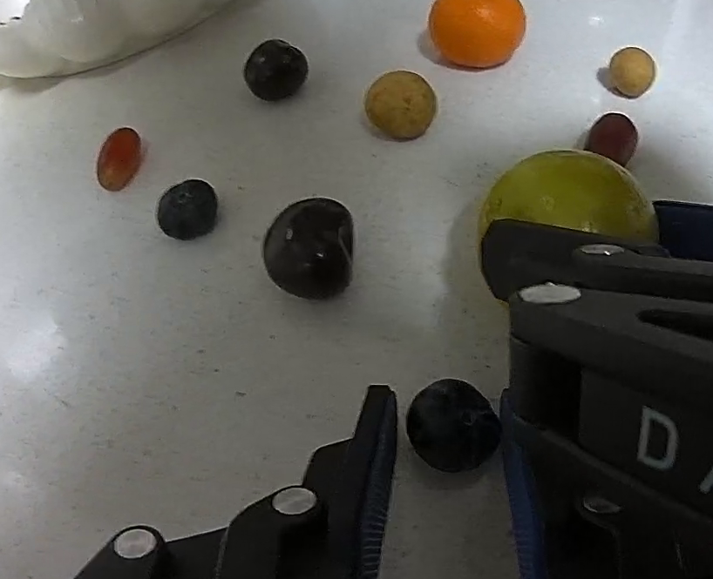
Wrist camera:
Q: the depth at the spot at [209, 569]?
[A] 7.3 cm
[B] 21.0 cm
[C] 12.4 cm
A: A
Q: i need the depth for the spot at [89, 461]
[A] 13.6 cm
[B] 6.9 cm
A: A
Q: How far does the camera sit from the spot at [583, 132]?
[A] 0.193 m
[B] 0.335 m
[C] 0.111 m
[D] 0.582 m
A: A
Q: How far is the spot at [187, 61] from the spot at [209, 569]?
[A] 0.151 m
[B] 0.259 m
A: B
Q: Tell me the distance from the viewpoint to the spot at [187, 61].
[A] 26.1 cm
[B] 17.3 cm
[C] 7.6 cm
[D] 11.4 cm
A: A
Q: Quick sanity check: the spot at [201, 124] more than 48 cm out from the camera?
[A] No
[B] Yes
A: A
